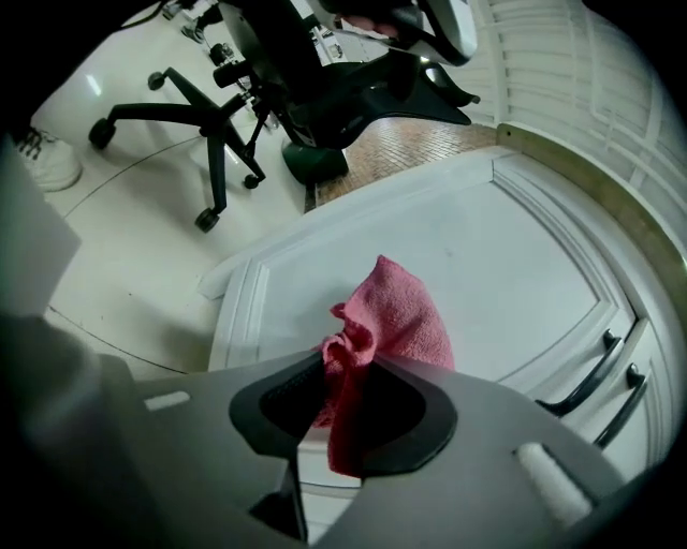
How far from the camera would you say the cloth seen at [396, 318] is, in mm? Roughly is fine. ~112 mm
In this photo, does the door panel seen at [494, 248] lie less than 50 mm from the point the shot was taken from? nope
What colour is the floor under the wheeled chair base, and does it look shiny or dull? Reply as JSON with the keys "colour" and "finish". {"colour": "white", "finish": "shiny"}
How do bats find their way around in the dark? Many bats make high-pitched calls and listen for the echoes that bounce back.
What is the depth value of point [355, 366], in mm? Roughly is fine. ~93 mm
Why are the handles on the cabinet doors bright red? They aren't red; they're black.
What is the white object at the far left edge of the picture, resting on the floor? A shoe
